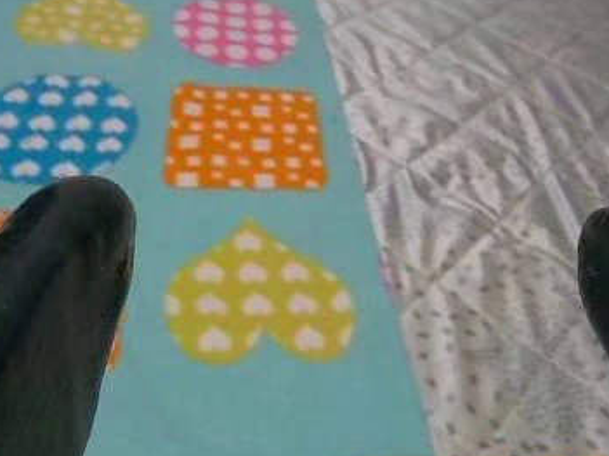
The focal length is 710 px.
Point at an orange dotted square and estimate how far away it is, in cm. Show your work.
Position in the image: (236, 139)
Opposite edges: (169, 135), (322, 138)
Apparent size = sqrt((322 - 169)**2 + (138 - 135)**2) = 153 px
True size ~ 13.2 cm
Depth = focal length * true size / apparent size = 710 * 13.2 / 153 = 61.3 cm
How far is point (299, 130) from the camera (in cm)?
62.5
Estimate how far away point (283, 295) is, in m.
0.485
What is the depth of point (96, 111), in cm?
59.6
